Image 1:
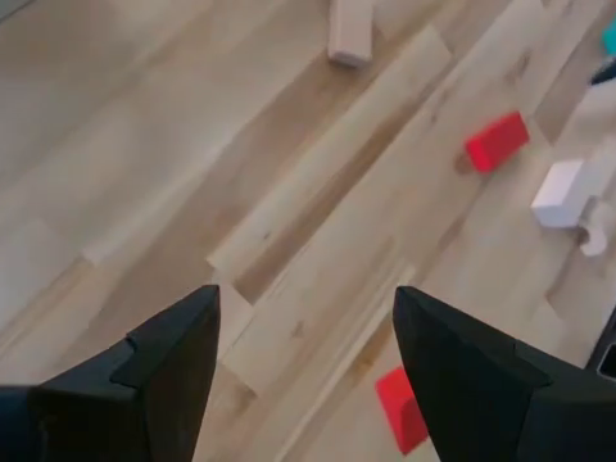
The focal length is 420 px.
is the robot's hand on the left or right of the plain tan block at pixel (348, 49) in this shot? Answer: left
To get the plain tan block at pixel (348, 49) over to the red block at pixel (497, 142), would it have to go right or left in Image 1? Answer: right
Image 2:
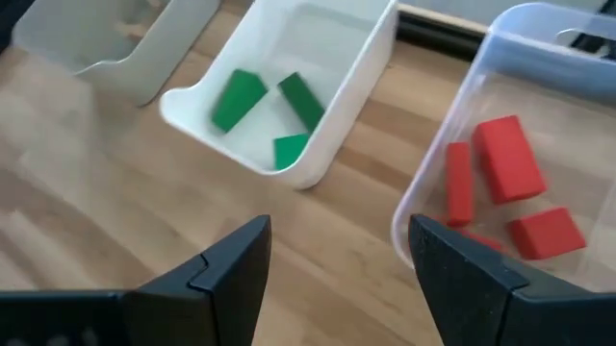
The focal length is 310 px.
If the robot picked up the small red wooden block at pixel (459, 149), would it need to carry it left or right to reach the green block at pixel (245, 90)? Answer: left
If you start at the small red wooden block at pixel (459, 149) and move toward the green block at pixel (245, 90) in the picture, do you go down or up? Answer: up
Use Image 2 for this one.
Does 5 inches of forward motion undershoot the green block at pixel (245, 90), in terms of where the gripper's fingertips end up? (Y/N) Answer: Y
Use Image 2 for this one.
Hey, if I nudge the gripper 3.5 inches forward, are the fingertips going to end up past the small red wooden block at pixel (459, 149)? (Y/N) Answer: N
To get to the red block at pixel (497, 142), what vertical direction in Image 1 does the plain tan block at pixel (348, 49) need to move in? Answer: down
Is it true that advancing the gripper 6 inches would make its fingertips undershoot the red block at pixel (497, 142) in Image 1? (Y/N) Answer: Y
